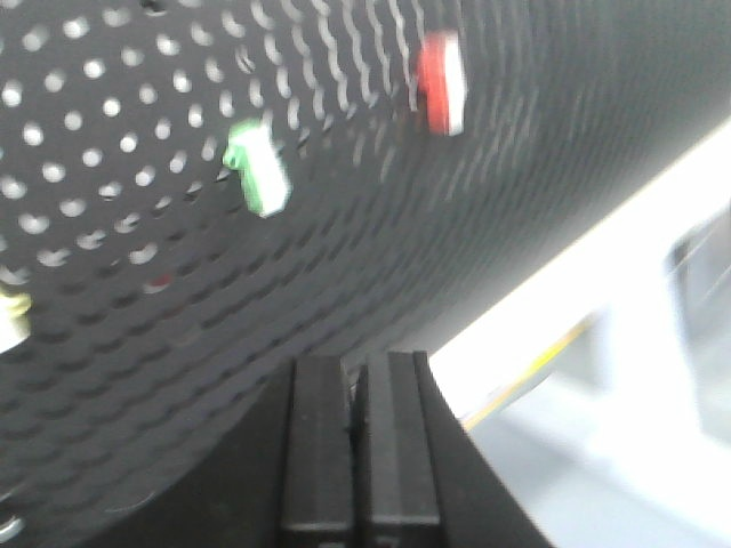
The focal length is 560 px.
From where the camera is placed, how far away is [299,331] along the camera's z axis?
309 millimetres

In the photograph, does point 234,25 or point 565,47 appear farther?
point 565,47

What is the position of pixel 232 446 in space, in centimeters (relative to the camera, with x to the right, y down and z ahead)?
(-1.8, 2.9, 8.1)

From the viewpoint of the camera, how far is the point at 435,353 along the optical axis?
14.87 inches

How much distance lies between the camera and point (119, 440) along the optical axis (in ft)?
0.865

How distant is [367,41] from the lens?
0.297m

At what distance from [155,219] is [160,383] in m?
0.079

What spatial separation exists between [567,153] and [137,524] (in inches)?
16.11

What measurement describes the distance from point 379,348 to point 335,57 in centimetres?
17.2

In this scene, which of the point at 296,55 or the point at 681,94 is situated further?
the point at 681,94

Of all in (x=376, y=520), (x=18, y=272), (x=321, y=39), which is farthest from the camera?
(x=321, y=39)

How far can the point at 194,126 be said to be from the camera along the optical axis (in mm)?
253

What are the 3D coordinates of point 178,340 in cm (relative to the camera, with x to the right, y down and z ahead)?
(-8.5, 4.4, 27.0)

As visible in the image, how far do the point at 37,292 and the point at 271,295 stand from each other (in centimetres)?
10.7

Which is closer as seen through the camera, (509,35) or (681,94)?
(509,35)

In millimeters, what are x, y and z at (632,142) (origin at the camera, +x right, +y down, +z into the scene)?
(225, -86, 462)

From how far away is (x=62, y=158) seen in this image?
0.226m

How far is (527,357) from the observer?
15.34 inches

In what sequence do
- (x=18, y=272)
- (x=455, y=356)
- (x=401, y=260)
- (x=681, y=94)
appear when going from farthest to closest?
(x=681, y=94) → (x=455, y=356) → (x=401, y=260) → (x=18, y=272)

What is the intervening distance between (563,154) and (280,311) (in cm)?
24.7

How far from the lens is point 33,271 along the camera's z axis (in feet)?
0.751

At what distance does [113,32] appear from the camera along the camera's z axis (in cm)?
22.7

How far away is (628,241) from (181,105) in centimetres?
36.4
